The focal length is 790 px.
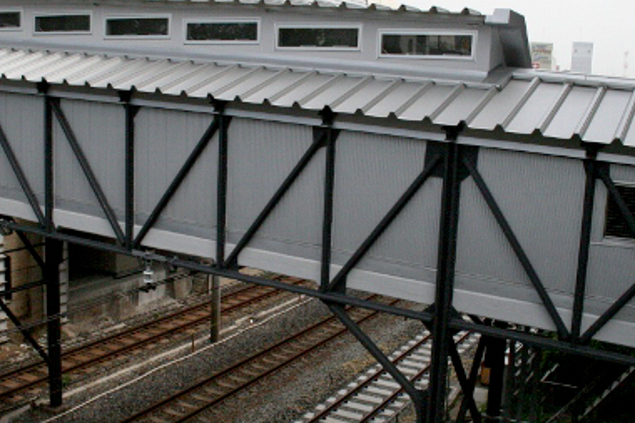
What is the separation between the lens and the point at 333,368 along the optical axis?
22.2 m

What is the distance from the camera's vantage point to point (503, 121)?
10179 millimetres

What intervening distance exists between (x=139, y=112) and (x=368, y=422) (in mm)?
9778

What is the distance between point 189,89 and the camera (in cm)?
1277

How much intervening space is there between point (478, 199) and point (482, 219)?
10.4 inches

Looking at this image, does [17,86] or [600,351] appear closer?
[600,351]

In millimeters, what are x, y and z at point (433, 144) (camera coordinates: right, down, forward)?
(1508, -870, 10392)

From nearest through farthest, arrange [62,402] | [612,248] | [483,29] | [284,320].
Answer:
[612,248] < [483,29] < [62,402] < [284,320]

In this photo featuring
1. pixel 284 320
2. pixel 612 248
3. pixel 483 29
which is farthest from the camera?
pixel 284 320

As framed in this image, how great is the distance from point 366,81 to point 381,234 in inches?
114

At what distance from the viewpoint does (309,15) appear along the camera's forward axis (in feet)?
46.0

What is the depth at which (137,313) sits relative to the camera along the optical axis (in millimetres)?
27291

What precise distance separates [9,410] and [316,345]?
9.02m

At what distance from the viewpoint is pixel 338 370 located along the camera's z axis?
869 inches

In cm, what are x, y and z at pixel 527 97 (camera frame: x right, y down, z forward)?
(294, -159, 1127)

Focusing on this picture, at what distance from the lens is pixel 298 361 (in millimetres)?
22635

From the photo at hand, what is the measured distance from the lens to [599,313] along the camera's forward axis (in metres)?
9.84

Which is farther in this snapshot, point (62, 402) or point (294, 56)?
point (62, 402)

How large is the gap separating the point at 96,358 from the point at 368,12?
1370 cm

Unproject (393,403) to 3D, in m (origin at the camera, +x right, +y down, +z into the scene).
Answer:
(1.91, 4.86, 20.08)

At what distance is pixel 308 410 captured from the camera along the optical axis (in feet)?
63.4

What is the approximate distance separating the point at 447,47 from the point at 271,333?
14418mm
